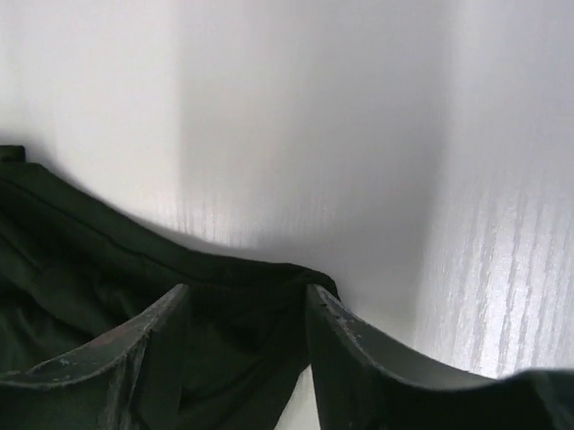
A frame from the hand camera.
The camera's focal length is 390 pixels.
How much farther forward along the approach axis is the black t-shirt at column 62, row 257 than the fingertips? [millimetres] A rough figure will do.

37 mm

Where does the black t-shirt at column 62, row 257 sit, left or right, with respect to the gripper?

Left

